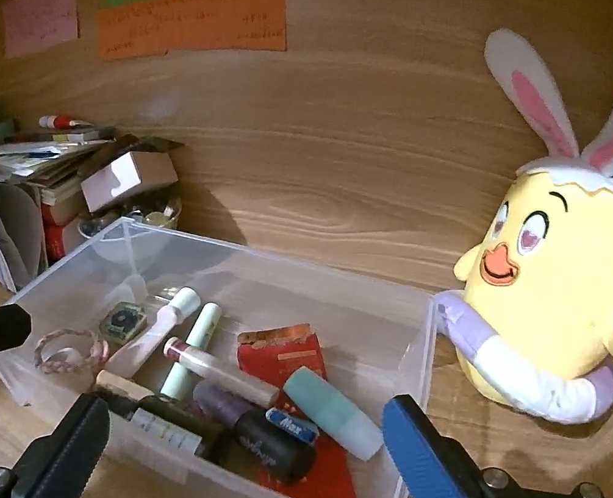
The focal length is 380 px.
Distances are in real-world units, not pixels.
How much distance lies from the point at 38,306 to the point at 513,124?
0.399m

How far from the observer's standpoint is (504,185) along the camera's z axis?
303 millimetres

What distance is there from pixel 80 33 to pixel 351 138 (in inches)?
12.64

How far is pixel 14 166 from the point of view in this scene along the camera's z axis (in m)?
0.267

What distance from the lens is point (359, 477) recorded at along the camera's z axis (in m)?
0.195

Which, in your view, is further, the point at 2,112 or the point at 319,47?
the point at 2,112

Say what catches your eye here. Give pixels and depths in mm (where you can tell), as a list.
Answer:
- pale green tube (204,325): 274 mm
- clear plastic bin (418,384)
- braided cord ring (67,353)
- teal tube (332,414): 207 mm

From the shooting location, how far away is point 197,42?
309 mm

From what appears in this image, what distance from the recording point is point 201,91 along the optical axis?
33.5cm

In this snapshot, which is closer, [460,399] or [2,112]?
[460,399]

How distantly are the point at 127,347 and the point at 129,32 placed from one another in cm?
31.4

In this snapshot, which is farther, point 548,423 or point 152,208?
point 152,208

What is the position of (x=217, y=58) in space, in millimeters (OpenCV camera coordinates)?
(-75, -182, 315)

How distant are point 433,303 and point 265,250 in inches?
8.36

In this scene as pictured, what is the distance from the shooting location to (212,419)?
202mm

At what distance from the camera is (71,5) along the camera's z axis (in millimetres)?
299

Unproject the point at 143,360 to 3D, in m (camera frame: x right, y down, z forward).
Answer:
(-0.114, 0.078, 0.240)

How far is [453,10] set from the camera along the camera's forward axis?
24.6 cm
